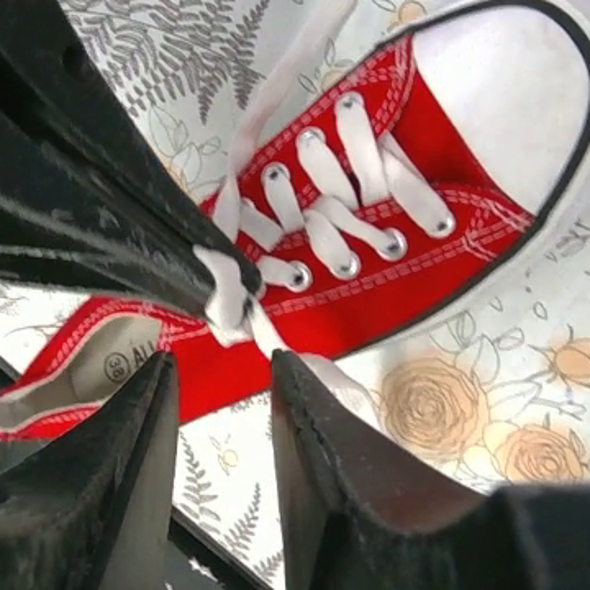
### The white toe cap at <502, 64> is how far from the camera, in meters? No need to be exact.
0.20m.

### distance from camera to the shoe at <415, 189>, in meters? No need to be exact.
0.22m.

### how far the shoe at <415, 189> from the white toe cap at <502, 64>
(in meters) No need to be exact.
0.04m.

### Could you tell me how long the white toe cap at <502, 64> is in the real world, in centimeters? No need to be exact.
5cm.

